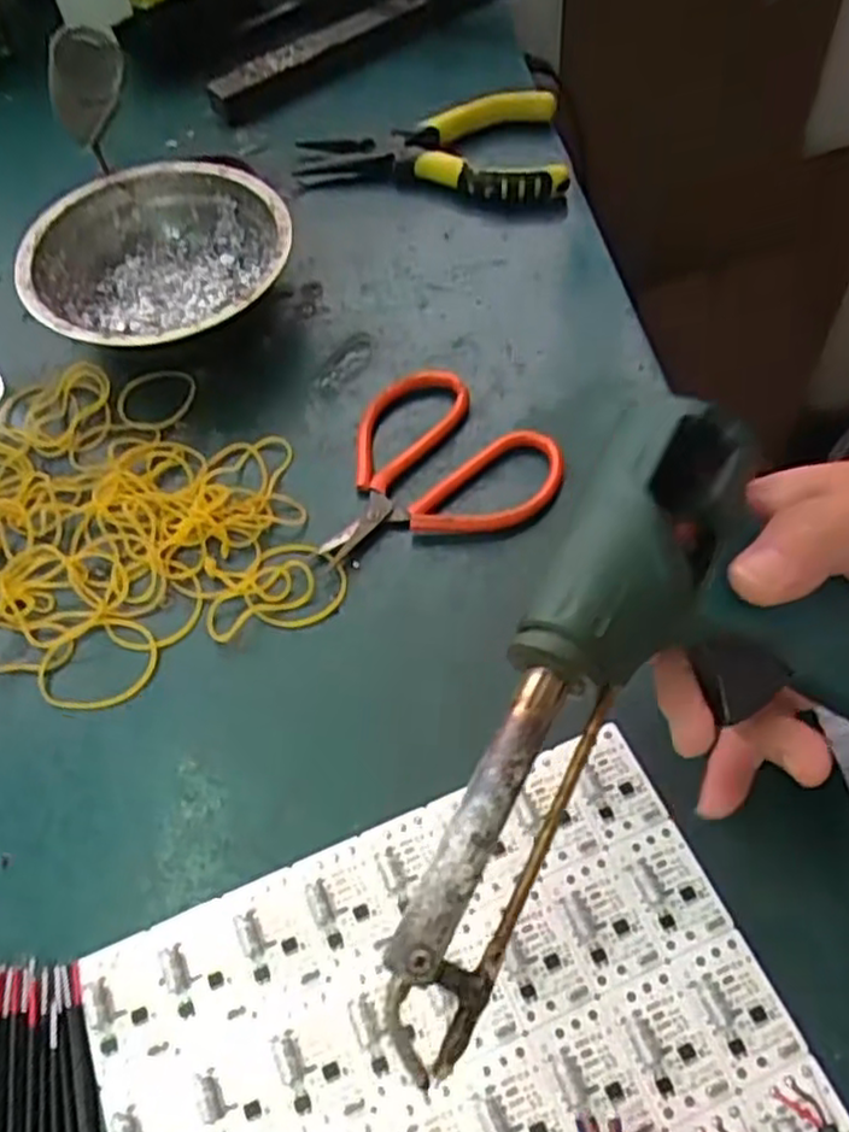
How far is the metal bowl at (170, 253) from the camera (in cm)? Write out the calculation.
Edge pixels: (14, 288), (291, 219)
Physical size across the view ≈ 14.2 cm
Size in the image = sqrt((291 - 14)^2 + (288 - 219)^2) = 285 px
Focal length ≈ 820 px
Depth = focal length * physical size / size in the image = 820 * 14.2 / 285 = 40.9 cm
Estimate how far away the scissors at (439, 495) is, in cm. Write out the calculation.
Edge pixels: (318, 551), (561, 450)
Physical size across the view ≈ 11.8 cm
Size in the image = sqrt((561 - 318)^2 + (551 - 450)^2) = 263 px
Depth = focal length * physical size / size in the image = 820 * 11.8 / 263 = 36.8 cm
